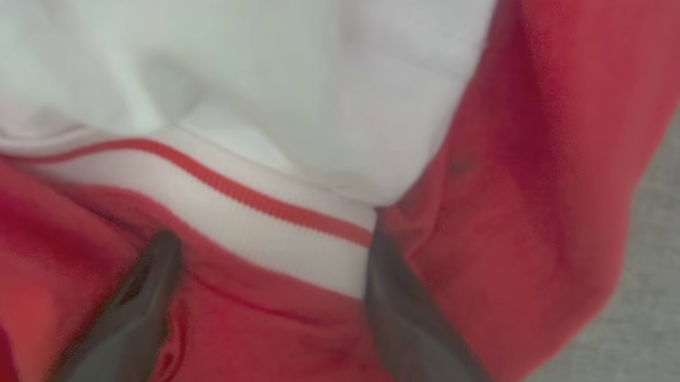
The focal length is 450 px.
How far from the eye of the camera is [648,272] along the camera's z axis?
0.346 feet

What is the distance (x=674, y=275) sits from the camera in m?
0.11

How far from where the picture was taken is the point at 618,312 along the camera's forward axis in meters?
0.11

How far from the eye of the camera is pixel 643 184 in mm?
102

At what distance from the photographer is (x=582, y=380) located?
109mm

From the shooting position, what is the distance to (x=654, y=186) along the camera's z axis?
0.10 metres

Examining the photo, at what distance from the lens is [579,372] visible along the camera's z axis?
0.11m
